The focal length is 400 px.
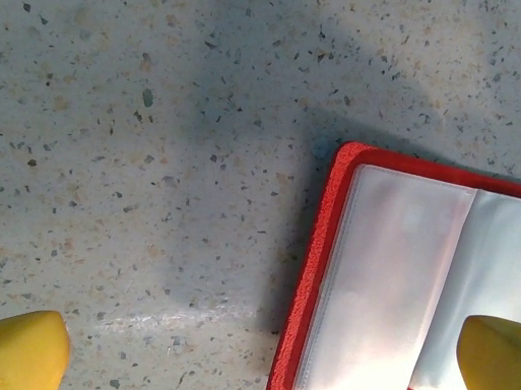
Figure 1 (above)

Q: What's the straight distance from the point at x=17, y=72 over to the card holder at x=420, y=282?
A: 16 centimetres
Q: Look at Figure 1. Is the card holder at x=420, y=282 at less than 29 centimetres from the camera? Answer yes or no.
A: yes
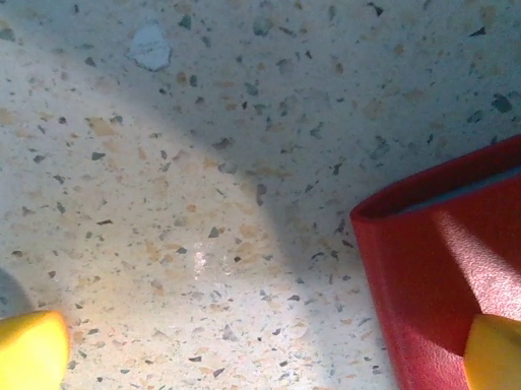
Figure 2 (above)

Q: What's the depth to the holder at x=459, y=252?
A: 8 centimetres
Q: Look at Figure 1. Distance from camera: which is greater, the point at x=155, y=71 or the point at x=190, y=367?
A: the point at x=190, y=367
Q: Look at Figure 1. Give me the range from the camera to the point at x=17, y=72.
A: 12 centimetres
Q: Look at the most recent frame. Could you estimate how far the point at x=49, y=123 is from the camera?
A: 8 centimetres
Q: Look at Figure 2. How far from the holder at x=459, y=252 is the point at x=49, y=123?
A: 9 centimetres
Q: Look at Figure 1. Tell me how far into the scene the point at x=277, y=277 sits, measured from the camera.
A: 16 centimetres
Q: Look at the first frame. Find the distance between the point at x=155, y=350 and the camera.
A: 15 centimetres
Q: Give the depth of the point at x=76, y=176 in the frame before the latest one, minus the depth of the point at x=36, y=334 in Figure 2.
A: 5 centimetres
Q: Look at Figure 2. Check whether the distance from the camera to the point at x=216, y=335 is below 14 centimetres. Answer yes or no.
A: yes
